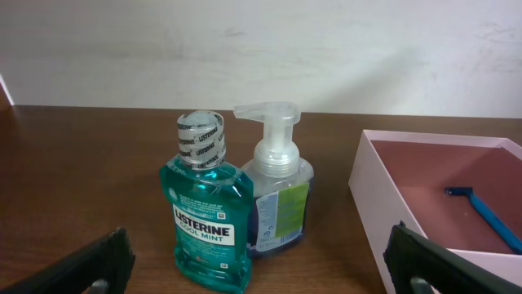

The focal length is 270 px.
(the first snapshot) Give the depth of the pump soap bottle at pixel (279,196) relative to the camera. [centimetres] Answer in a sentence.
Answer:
The pump soap bottle at pixel (279,196) lies at roughly 23.8 centimeters from the camera.
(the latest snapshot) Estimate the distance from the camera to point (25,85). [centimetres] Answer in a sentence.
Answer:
The scene depth at point (25,85) is 58.6 centimeters.
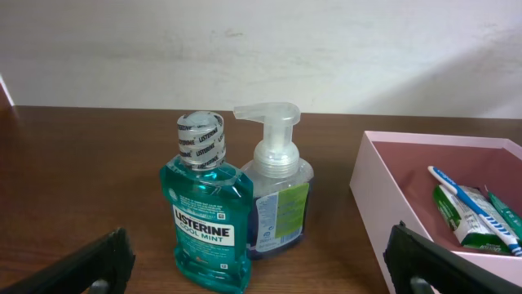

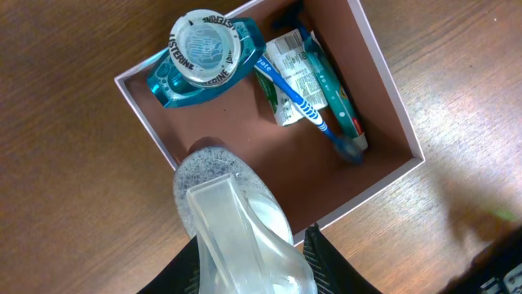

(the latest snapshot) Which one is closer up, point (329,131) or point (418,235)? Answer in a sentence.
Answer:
Between point (418,235) and point (329,131), the nearer to the camera turns out to be point (329,131).
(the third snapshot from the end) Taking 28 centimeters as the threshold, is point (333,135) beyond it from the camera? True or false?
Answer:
True.
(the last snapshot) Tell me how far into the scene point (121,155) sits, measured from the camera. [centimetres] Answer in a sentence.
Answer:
In camera coordinates, point (121,155) has a depth of 28.4 centimeters.
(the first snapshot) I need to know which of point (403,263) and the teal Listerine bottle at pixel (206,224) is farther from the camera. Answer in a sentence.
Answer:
Between point (403,263) and the teal Listerine bottle at pixel (206,224), the greater distance from the camera belongs to the teal Listerine bottle at pixel (206,224).
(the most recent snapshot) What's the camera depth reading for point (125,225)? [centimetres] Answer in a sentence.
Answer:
The distance from the camera to point (125,225) is 29.8 centimeters.
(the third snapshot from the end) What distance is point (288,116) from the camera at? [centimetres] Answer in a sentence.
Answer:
The depth of point (288,116) is 21.3 centimeters.
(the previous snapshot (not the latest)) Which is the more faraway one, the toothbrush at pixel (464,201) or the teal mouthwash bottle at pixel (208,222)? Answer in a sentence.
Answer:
Given the toothbrush at pixel (464,201) and the teal mouthwash bottle at pixel (208,222), the farther one from the lens is the toothbrush.
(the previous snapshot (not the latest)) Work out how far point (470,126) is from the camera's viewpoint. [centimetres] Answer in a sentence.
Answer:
Point (470,126) is at a depth of 58.9 centimeters.
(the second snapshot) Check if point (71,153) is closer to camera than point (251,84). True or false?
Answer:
True.
